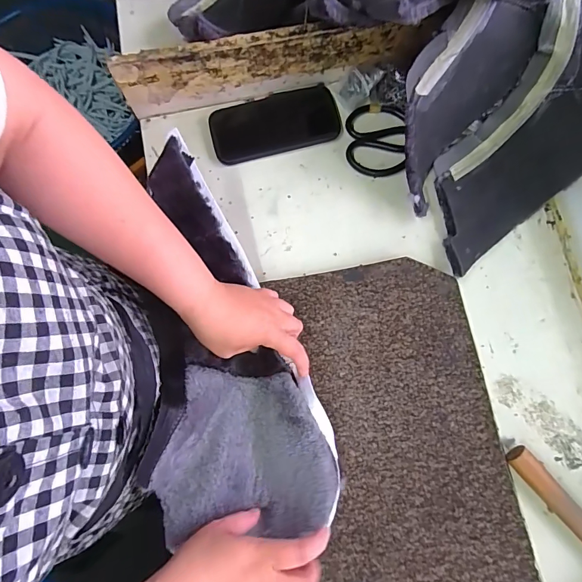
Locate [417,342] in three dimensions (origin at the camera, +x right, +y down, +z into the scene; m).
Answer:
(0.149, 0.061, 0.449)

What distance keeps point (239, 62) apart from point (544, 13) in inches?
14.52

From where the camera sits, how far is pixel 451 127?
49.1cm

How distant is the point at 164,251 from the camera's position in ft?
1.098

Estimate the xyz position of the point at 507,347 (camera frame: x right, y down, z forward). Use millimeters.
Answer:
(263, 69, 464)

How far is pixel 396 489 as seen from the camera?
417 millimetres

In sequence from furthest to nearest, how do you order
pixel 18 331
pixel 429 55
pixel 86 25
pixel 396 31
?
pixel 86 25 → pixel 396 31 → pixel 429 55 → pixel 18 331

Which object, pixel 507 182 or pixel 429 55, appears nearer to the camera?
pixel 429 55

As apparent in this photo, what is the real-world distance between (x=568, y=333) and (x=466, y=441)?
0.618 ft

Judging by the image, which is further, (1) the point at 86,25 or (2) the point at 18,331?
(1) the point at 86,25

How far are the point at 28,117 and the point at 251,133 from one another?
12.00 inches

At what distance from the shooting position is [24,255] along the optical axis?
0.202m

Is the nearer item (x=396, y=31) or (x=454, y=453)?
(x=454, y=453)

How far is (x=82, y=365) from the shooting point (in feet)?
0.748

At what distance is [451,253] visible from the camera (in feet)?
1.548

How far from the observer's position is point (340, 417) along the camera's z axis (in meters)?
0.433

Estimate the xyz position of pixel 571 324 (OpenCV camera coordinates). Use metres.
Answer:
(0.345, 0.041, 0.469)

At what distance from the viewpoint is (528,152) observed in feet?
1.570

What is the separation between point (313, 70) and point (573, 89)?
0.317 metres

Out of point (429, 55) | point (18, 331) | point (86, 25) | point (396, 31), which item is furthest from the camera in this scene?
point (86, 25)

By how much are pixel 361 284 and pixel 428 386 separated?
142 mm

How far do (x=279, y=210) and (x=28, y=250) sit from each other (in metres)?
0.334

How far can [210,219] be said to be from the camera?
1.355ft
